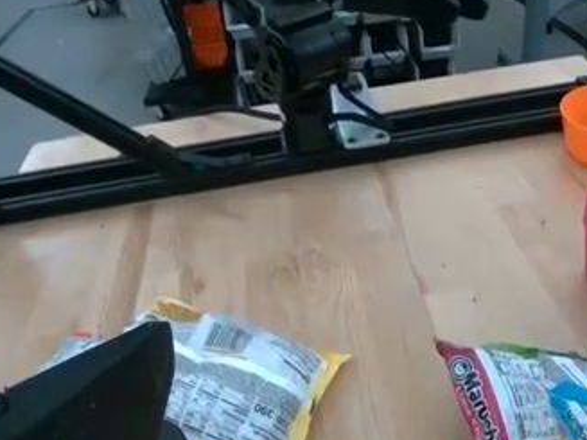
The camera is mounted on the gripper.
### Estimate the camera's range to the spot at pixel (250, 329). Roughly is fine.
397 mm

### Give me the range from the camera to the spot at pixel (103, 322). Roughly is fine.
490 mm

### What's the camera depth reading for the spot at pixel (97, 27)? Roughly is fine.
3922 mm

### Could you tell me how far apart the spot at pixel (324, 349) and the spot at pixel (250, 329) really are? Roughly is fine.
63 mm

